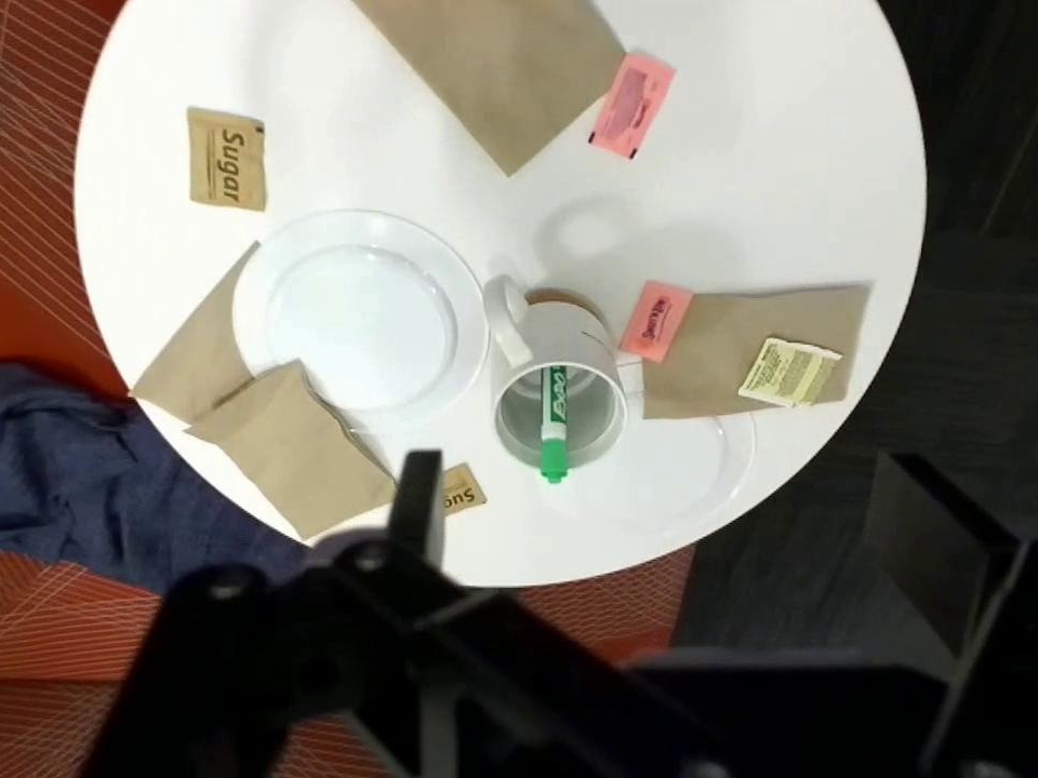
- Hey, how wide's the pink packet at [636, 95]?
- roughly 3.4 cm
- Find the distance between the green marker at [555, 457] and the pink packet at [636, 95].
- roughly 23.9 cm
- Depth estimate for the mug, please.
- roughly 51.6 cm
